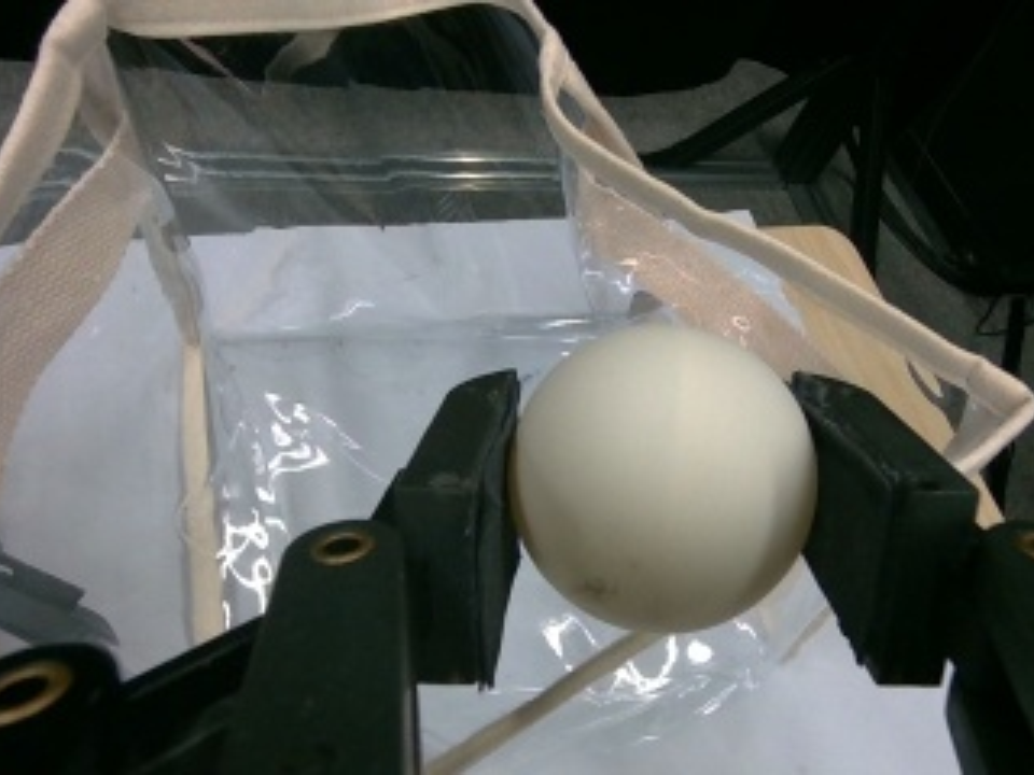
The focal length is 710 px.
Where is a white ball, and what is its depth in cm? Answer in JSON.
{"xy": [660, 476], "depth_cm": 7.9}
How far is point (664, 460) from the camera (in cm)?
8.0
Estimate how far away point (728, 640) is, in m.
0.331
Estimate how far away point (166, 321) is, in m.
0.333
